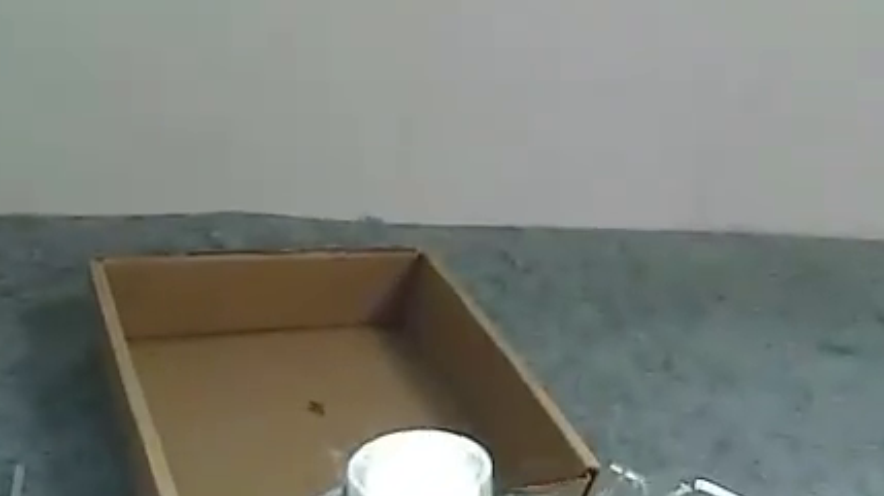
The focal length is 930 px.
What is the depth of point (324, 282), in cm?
48.5
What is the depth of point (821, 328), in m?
0.592
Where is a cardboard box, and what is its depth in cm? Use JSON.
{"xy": [260, 365], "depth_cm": 46.6}
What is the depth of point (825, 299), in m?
0.622
